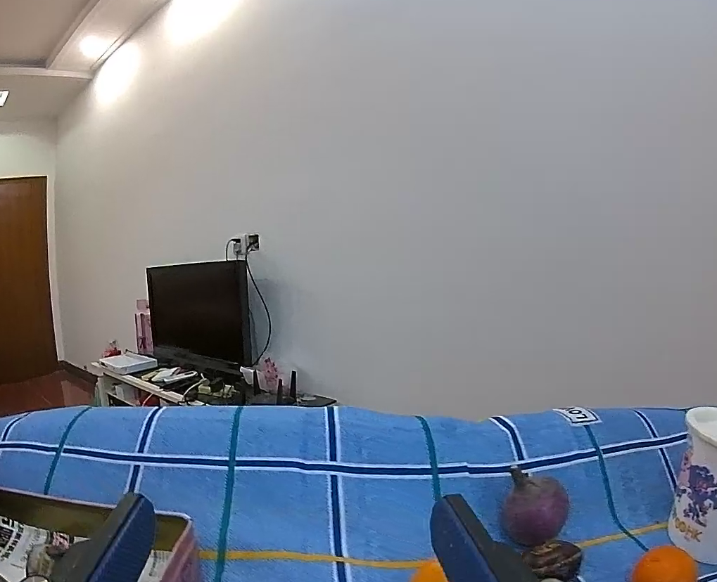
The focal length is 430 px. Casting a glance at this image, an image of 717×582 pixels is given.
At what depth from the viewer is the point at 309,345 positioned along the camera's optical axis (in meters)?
1.705

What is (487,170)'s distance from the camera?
1268mm

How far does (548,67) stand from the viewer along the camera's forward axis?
1.116 m

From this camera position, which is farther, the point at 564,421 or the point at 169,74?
the point at 169,74

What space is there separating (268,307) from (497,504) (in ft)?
5.294

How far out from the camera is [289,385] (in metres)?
1.561

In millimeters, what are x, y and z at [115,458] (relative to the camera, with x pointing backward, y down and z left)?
(-290, 130, 195)

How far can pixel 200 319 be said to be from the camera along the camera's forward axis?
1.890 m

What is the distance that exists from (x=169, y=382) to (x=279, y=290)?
25.61 inches

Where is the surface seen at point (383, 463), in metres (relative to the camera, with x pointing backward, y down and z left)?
(-0.312, 0.130, -0.022)

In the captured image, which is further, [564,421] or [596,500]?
[564,421]

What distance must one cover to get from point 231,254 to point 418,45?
47.40 inches

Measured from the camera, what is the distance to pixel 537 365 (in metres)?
1.202

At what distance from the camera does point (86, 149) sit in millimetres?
3018

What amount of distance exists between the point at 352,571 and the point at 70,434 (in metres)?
0.269

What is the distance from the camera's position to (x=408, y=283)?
4.749ft

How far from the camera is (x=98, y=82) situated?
291.6 cm

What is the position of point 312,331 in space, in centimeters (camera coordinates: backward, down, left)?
(-169.0, 15.9, 18.2)

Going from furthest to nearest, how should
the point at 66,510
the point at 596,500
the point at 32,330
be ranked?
1. the point at 32,330
2. the point at 596,500
3. the point at 66,510

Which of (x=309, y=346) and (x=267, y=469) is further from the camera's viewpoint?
(x=309, y=346)

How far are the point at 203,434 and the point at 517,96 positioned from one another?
1.301m

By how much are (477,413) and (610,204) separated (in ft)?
2.524

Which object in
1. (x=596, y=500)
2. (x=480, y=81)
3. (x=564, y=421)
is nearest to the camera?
(x=596, y=500)
